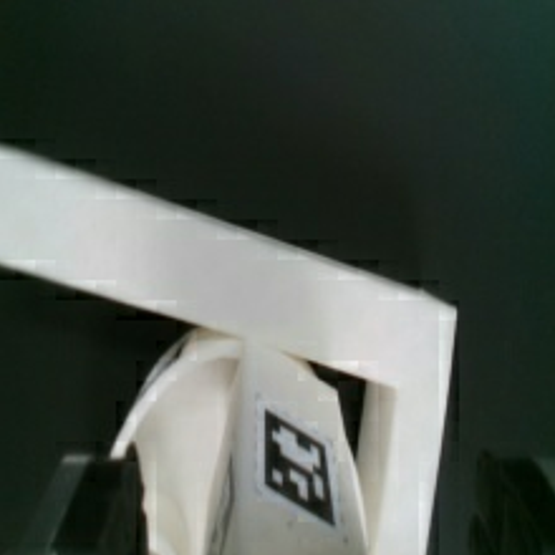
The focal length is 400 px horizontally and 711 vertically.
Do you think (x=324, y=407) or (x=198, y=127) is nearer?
(x=324, y=407)

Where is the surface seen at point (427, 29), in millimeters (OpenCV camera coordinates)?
(64, -59, 169)

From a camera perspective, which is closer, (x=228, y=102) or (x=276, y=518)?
(x=276, y=518)

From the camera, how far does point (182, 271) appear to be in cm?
13.4

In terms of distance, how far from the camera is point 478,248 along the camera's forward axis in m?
0.179

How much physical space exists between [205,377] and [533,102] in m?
0.159

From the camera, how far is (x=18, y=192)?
12.6 cm

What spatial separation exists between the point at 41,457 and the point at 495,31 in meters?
0.215

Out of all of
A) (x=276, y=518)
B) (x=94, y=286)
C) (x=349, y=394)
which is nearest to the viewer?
(x=276, y=518)

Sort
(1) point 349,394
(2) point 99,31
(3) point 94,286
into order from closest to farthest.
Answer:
(3) point 94,286 < (2) point 99,31 < (1) point 349,394

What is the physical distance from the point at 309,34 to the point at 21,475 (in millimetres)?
153

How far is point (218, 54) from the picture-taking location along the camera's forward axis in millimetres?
160

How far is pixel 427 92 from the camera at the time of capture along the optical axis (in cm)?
17.1

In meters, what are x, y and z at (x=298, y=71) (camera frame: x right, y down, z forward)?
(0.009, -0.048, 0.164)

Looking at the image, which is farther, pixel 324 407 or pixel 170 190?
pixel 170 190

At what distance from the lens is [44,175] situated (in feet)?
0.415

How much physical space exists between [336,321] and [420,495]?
5.1 centimetres

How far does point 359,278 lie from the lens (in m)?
0.143

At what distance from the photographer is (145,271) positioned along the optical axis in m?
0.133

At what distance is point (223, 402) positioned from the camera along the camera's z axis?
161 mm

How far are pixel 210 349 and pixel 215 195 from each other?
41mm

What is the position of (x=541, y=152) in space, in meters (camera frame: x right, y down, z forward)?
(0.119, -0.032, 0.179)

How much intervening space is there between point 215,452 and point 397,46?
122 mm
